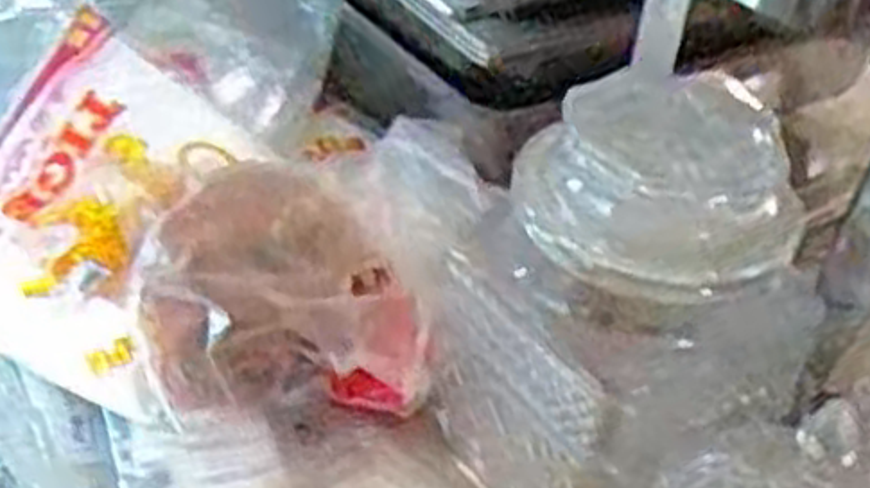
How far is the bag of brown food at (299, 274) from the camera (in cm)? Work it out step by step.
Endpoints: (136, 306), (421, 308)
Actual size: about 12.0 cm
Size in pixels = sqrt((421 - 136)^2 + (308 - 306)^2) = 285 px
Focal length: about 1280 px
Distance = focal length * actual size / size in pixels = 1280 * 12.0 / 285 = 53.9 cm
